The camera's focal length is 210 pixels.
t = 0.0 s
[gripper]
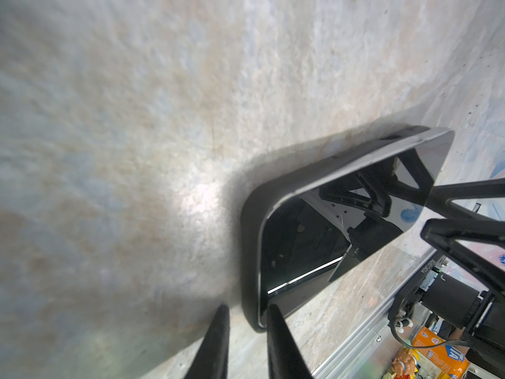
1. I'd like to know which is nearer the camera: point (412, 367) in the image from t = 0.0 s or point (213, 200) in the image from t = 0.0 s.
point (213, 200) in the image from t = 0.0 s
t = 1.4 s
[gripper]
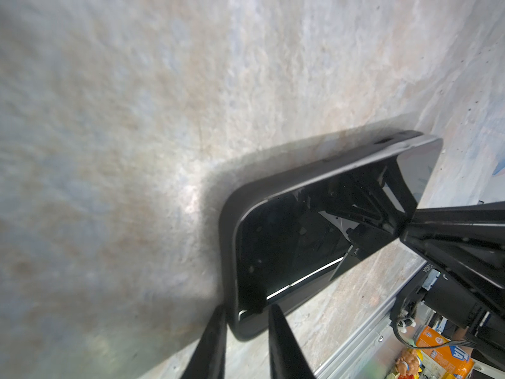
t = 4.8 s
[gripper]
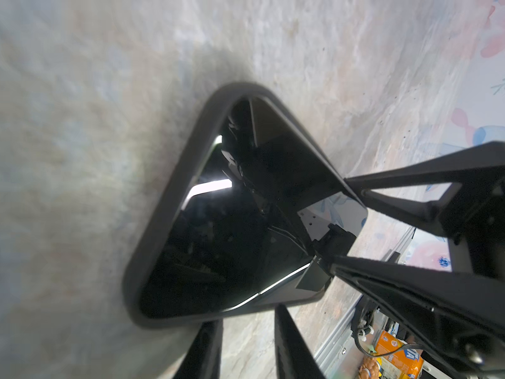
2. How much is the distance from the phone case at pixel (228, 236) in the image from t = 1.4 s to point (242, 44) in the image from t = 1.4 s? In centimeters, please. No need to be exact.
roughly 5 centimeters
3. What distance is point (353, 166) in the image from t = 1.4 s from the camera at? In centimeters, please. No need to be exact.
roughly 9 centimeters
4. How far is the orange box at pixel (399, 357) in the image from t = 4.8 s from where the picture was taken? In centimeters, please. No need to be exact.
roughly 60 centimeters
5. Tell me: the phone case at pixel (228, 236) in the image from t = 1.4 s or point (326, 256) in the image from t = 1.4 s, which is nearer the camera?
the phone case at pixel (228, 236) in the image from t = 1.4 s
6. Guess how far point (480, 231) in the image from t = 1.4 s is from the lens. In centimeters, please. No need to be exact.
roughly 12 centimeters
